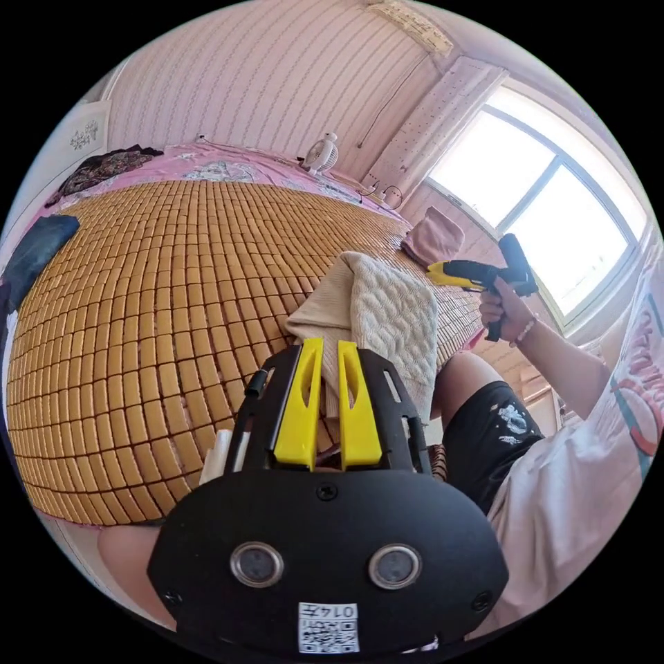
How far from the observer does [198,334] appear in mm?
196

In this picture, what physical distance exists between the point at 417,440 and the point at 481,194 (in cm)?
203.6

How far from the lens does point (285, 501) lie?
0.04 meters

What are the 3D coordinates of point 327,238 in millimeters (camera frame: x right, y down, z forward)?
(-16, -259, 467)

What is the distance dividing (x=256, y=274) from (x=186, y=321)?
0.445ft

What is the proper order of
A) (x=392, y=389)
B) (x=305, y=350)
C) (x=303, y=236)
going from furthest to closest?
(x=303, y=236) > (x=305, y=350) > (x=392, y=389)

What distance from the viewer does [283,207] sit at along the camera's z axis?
0.47 meters

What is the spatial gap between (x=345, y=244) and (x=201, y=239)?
0.35 meters

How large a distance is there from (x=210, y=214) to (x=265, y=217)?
0.440 feet

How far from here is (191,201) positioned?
1.057 ft

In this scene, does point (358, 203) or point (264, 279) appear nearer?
point (264, 279)

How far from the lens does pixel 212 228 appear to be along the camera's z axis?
30.4cm

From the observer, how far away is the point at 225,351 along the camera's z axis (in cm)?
20.3

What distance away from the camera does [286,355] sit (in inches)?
4.06

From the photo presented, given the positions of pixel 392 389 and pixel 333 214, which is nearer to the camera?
pixel 392 389

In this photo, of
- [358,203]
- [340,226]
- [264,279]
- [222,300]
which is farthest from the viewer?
[358,203]

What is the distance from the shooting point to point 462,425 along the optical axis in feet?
0.95

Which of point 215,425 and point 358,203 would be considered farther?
point 358,203

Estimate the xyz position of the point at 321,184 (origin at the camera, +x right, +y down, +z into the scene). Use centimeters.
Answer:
(-6.3, -78.5, 80.6)

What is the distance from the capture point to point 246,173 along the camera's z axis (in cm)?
55.6

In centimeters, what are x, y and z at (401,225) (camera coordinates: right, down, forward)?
(39.0, -65.2, 97.5)

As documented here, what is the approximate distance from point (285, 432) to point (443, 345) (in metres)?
0.46

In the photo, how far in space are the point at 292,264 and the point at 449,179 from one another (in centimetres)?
193.9
